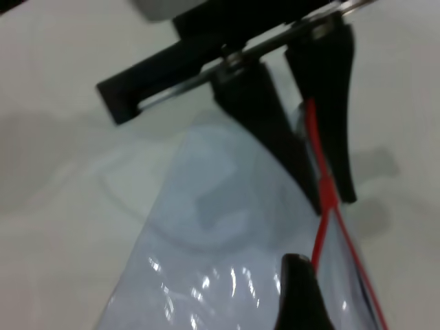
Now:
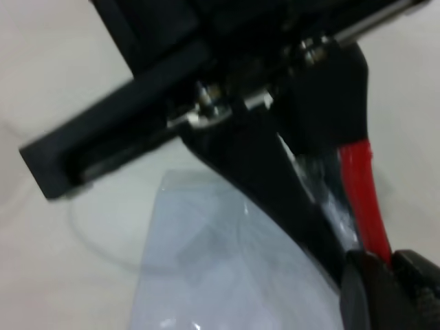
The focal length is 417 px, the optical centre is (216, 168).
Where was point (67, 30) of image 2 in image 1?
[116, 37]
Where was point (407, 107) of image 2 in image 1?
out of view
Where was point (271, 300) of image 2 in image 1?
hidden
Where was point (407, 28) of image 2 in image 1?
out of view
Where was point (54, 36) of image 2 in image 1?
[104, 42]
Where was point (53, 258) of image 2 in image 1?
[95, 252]
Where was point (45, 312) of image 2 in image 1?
[85, 303]
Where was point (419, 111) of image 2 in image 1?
out of view
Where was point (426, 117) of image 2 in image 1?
out of view
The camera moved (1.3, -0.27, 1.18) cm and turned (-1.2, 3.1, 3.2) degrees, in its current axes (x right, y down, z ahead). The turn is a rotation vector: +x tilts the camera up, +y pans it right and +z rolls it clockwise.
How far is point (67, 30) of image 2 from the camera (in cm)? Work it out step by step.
Match in image 1: (116, 37)
Lens distortion: small
With the camera's turn undone = (116, 37) rotated by (1.2, -3.1, -3.2) degrees = (83, 32)
Disparity in x = 83 - 67 = 16 px
Pixels from centre = 83 - 216 = -133 px
Depth = (focal length * move right - pixels from centre * move ahead) / disparity = (417 * 1.3 - (-133) * 1.18) / 16 = (542.1 - (-156.94)) / 16 = 699.04 / 16 = 43.7 cm
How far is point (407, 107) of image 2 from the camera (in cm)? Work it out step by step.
Match in image 1: out of view, so can't triangulate
Estimated depth ~ 32.2 cm
